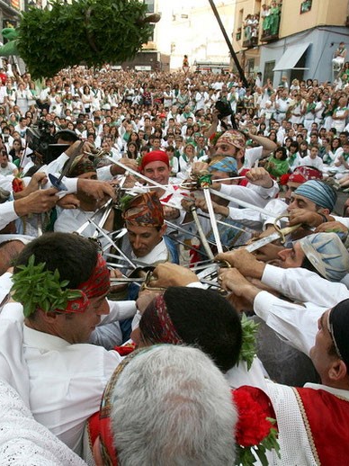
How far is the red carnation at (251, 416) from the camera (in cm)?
128.9
